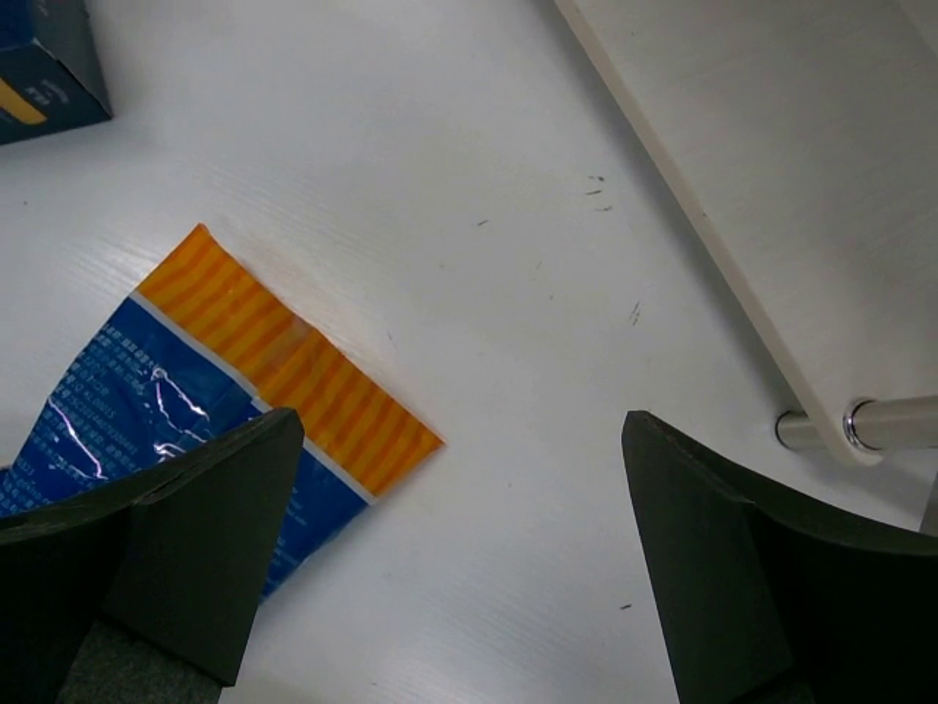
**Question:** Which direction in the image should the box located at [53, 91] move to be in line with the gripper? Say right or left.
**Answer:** right

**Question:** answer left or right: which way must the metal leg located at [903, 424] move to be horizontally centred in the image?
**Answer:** left

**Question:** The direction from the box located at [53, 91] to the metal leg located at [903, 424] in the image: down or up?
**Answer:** down

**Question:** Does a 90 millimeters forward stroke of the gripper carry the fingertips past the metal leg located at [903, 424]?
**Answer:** yes

